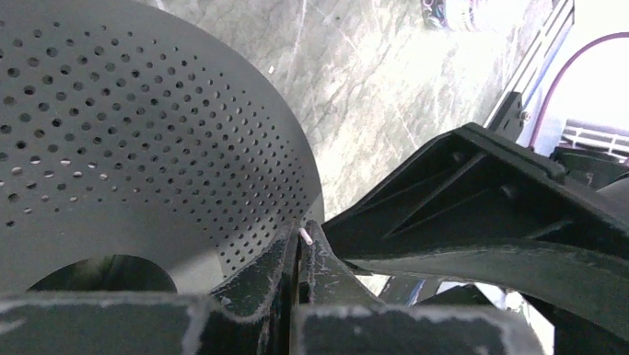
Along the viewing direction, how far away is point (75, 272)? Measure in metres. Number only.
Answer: 0.118
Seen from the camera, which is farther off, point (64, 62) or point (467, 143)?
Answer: point (467, 143)
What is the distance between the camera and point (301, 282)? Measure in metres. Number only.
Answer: 0.088
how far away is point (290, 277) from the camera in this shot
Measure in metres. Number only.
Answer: 0.091
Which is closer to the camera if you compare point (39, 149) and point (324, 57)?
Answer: point (39, 149)
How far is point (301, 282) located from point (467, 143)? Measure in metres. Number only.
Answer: 0.093
